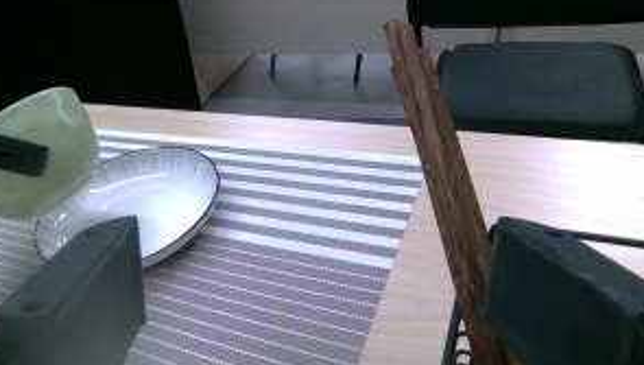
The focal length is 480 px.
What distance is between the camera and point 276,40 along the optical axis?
1772 millimetres

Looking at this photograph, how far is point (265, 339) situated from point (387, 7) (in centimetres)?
141.3

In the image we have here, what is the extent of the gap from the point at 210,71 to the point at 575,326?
216.0 centimetres

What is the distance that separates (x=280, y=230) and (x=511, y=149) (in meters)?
0.234

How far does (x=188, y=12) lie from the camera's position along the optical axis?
1.827m

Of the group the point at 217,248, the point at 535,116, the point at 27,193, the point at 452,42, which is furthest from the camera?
the point at 452,42

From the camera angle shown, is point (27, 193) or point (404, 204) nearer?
point (27, 193)

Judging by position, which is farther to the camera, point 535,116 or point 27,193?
point 535,116

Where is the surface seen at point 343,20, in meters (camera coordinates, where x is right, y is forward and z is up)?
(0.067, 1.634, 0.537)

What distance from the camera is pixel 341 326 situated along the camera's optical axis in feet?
1.100

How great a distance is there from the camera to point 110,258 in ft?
0.255

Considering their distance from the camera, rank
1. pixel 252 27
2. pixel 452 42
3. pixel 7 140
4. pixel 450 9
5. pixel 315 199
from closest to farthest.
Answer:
pixel 7 140 → pixel 315 199 → pixel 450 9 → pixel 452 42 → pixel 252 27

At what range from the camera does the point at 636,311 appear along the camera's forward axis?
6.8 centimetres

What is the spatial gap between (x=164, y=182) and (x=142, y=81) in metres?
1.276

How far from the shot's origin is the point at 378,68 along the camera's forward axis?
2117 millimetres

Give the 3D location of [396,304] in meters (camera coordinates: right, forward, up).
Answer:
(0.053, 0.346, -0.089)

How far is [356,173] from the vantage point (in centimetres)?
47.3

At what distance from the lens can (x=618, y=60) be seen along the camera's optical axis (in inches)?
40.93

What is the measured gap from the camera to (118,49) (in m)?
1.566

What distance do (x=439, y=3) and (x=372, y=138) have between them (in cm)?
41.1

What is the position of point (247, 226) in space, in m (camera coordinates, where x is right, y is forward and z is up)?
(-0.069, 0.430, -0.040)

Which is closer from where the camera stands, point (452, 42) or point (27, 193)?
point (27, 193)

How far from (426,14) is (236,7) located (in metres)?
1.082
